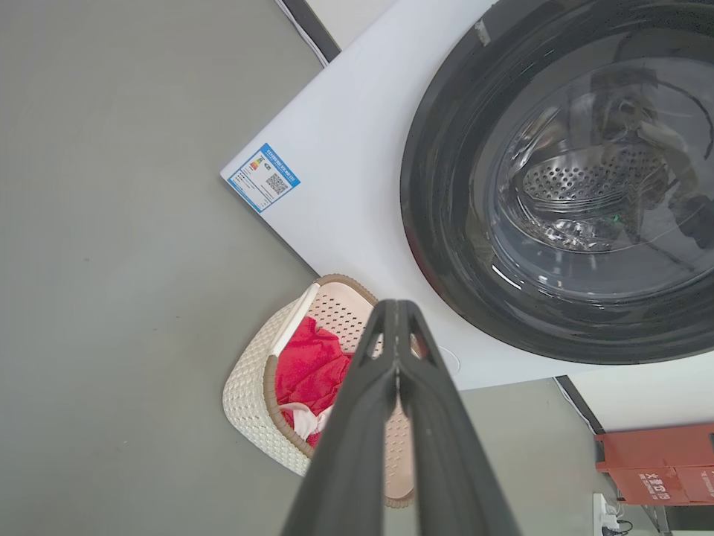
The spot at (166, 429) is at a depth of 45 cm.
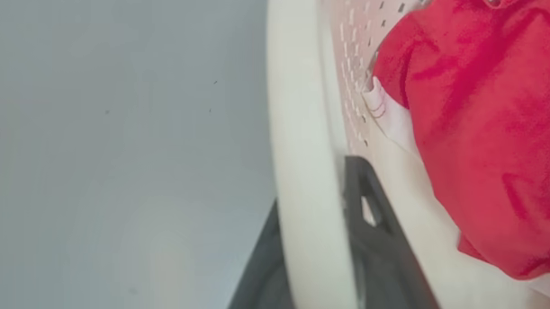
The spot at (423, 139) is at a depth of 20 cm.
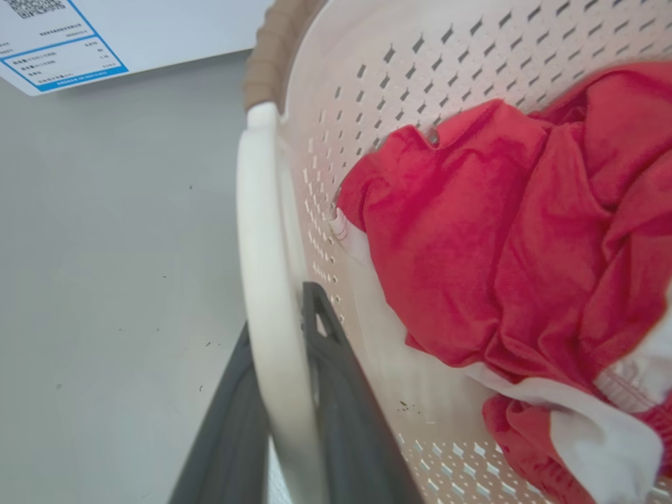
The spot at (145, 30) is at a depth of 19 cm.
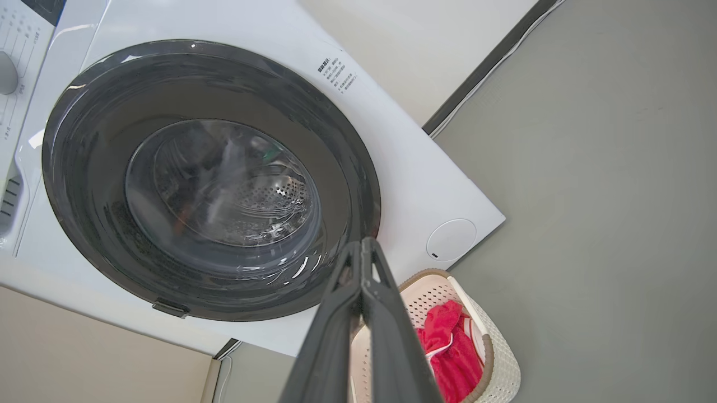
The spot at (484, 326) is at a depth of 38 cm.
